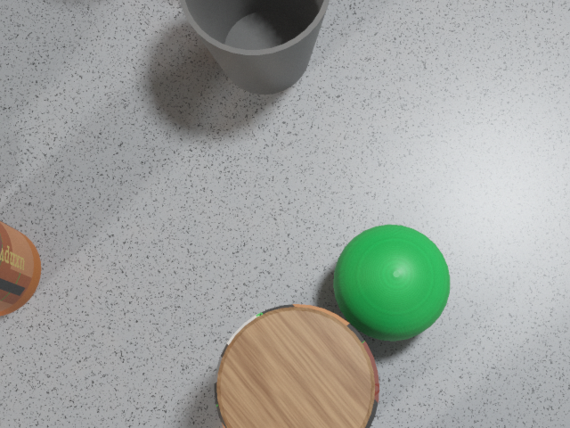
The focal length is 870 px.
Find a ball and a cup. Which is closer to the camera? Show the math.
Ball: at (391, 283), depth ~ 46.8 cm
Cup: at (258, 34), depth ~ 56.7 cm
Depths: 46.8 < 56.7
Answer: ball
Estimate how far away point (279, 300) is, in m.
0.534
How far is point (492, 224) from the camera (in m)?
0.539
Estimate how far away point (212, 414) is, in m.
0.522
